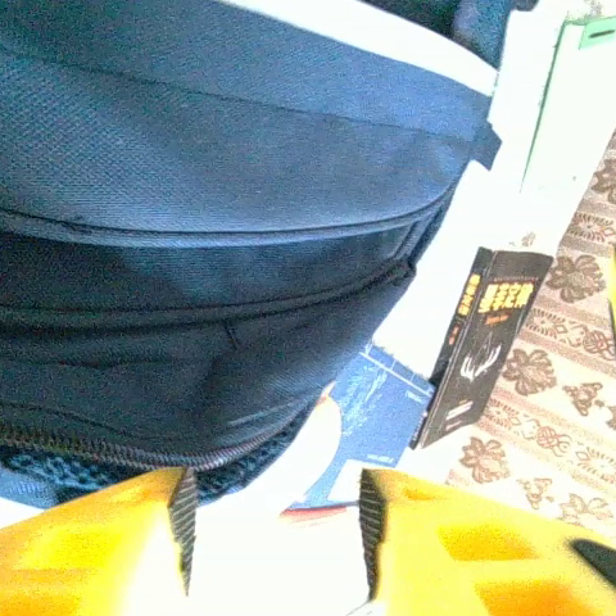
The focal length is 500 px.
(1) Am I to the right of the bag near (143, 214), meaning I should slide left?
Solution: Yes.
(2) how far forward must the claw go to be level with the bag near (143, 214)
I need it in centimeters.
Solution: 4.4 cm.
